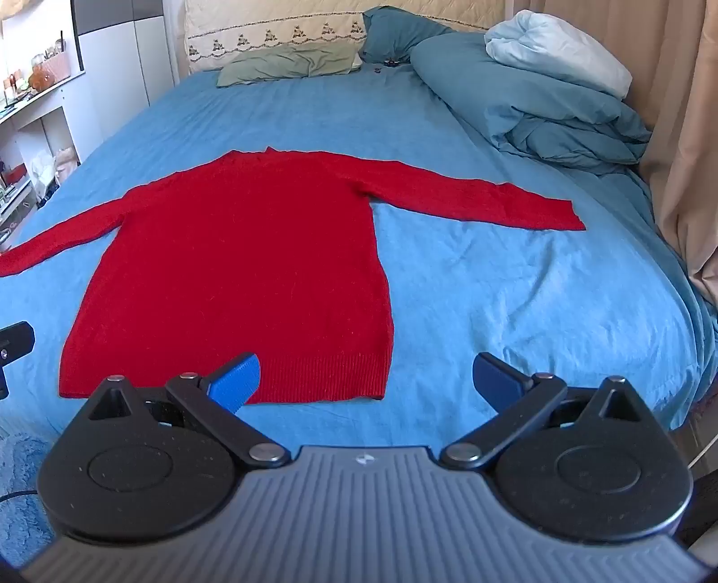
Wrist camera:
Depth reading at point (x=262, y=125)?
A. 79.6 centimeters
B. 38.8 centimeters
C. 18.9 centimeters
A.
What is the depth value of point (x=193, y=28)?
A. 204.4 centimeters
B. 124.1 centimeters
B.
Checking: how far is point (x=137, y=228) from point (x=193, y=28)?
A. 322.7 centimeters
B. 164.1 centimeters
B.
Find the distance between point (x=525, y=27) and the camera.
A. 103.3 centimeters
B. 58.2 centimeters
B.
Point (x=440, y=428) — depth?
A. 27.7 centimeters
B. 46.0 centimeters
A.
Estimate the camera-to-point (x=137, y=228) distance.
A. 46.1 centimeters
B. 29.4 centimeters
A.
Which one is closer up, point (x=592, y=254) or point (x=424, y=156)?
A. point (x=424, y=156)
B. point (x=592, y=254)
B.
